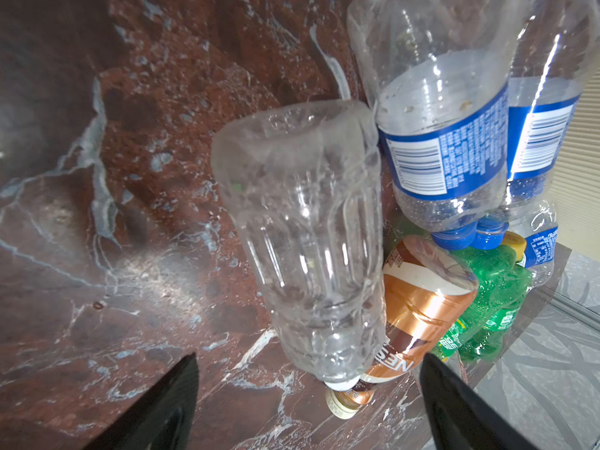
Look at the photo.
In the camera frame, which vertical direction should the end effector take to move toward the blue-capped bottle near column 433, row 49: up or down? -> Up
If the robot picked up the brown Nescafe bottle near column 430, row 285 and carried it to the blue-capped bottle near column 433, row 49, would that object end up farther from the camera or closer to it than where it started? -> Closer
I need the brown Nescafe bottle near column 430, row 285 lined up with the gripper without moving the gripper. Should I move it left or right, as it appears in the image? -> Left
